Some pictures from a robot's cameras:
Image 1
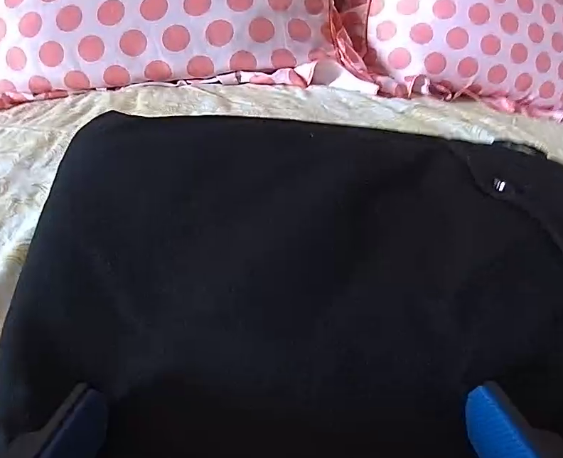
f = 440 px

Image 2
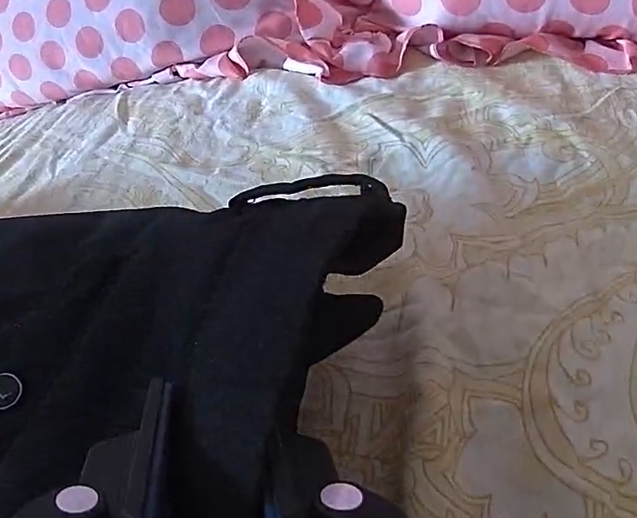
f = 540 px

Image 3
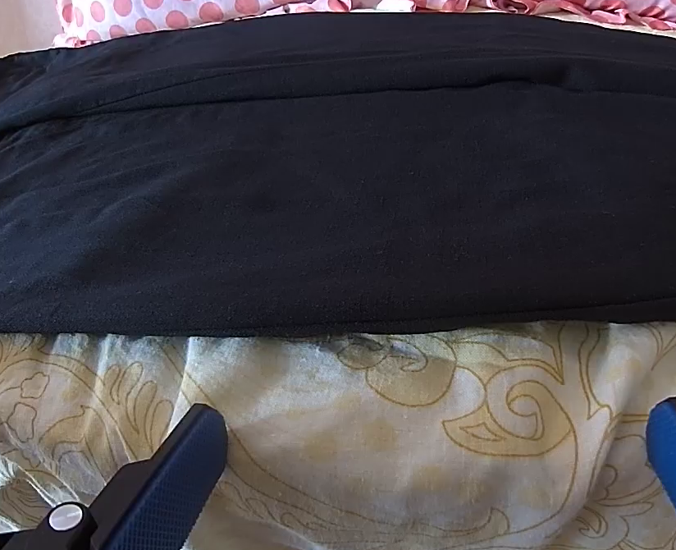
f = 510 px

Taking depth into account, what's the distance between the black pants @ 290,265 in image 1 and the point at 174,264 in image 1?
Straight line: 0.040 m.
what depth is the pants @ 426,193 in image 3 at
That's 0.171 m.
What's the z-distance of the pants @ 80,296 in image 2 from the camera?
Its depth is about 0.172 m.
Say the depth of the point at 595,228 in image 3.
0.139 m or so.
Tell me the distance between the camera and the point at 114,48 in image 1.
The camera is 0.392 m from the point at 114,48 in image 1.
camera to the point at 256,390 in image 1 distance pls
It's roughly 0.115 m from the lens.
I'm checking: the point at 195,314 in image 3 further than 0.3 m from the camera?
No
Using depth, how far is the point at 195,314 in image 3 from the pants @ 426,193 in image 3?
My estimate is 0.087 m.
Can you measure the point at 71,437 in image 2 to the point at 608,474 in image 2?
Roughly 0.149 m in a straight line.
